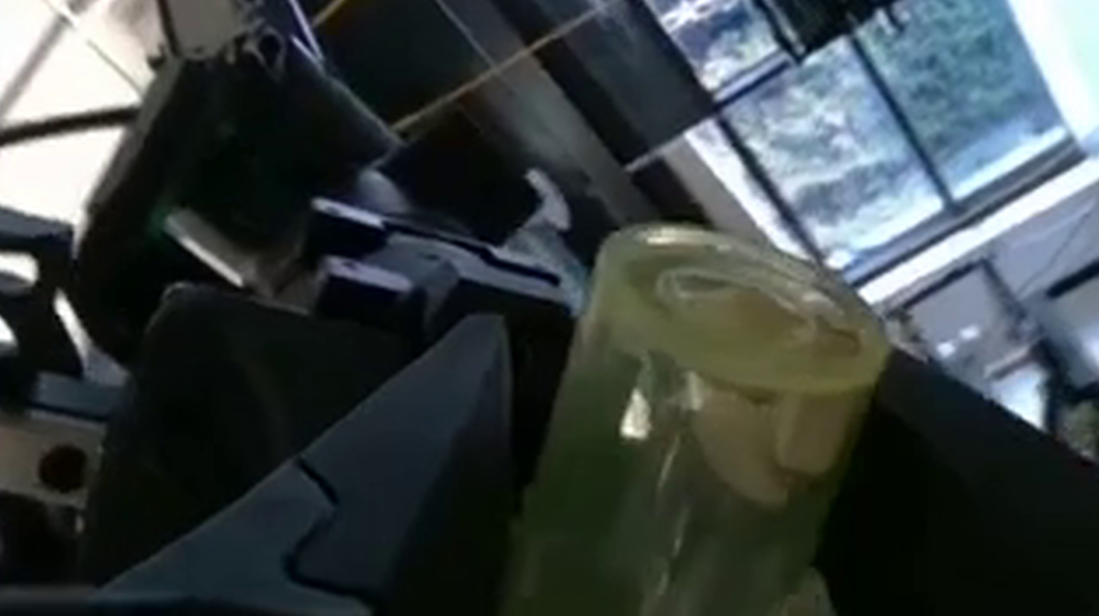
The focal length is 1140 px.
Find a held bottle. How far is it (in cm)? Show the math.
Position in the image: (677, 477)
Endpoints: (531, 488), (809, 573)
Span in the image = √((809 − 531)² + (573 − 488)²) = 291 px
True span ≈ 2.2 cm
Distance from the camera = focal length × true span / span in the image = 1140 × 2.2 / 291 = 8.6 cm
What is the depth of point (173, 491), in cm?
13.9
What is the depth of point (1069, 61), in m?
4.627
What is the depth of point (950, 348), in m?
4.388
